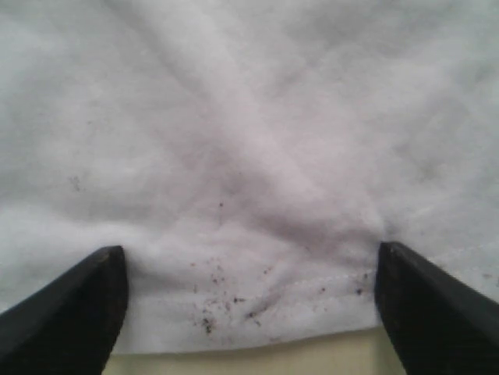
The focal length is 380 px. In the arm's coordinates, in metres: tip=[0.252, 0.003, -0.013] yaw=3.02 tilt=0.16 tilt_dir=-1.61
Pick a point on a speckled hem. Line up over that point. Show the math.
Speckled hem: at (249, 292)
Where the gripper would land: (253, 271)
Gap right in the image ≈ -0.001 m
Gap up in the image ≈ -0.007 m
Image right, in the arm's axes = (cos(yaw), sin(yaw)) = (cos(3.02), sin(3.02)) = (-0.993, 0.121)
Image up, in the arm's axes = (-sin(yaw), cos(yaw)) = (-0.121, -0.993)
Move = gap right · image right + gap up · image up = -0.001 · (-0.993, 0.121) + (-0.007) · (-0.121, -0.993) = (0.002, 0.007) m
Target = tip + move = (0.252, 0.003) + (0.002, 0.007) = (0.254, 0.010) m
Distance to move = √(0.002² + 0.007²) = 0.007 m
Lined up before moving (within 0.02 m)? 0.007 < 0.02, so yes
